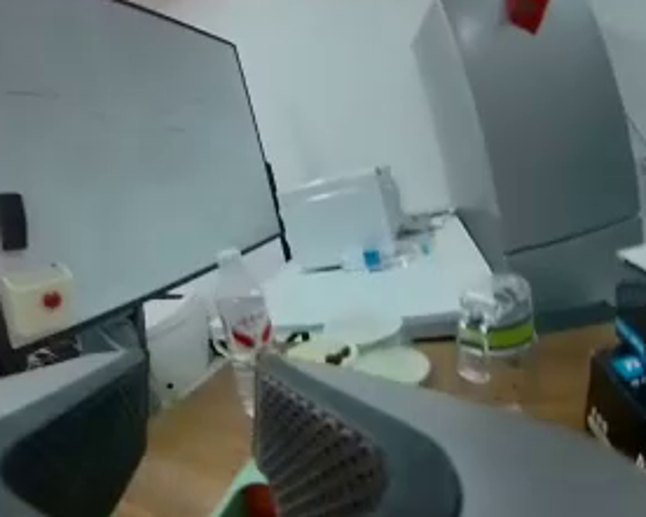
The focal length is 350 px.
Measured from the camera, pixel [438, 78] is 128.8 centimeters away.
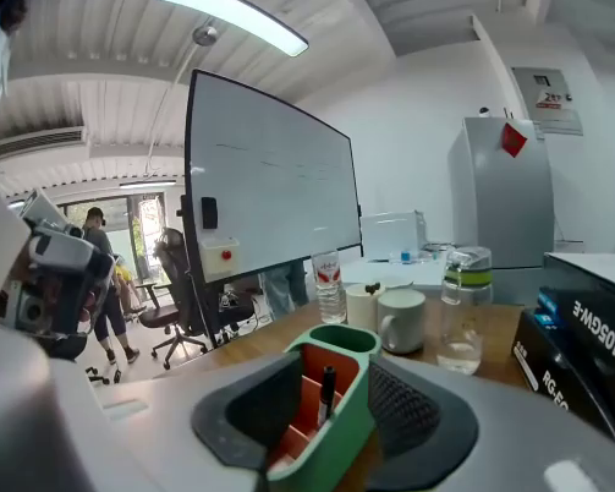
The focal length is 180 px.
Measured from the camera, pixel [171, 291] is 140.5 centimeters away.
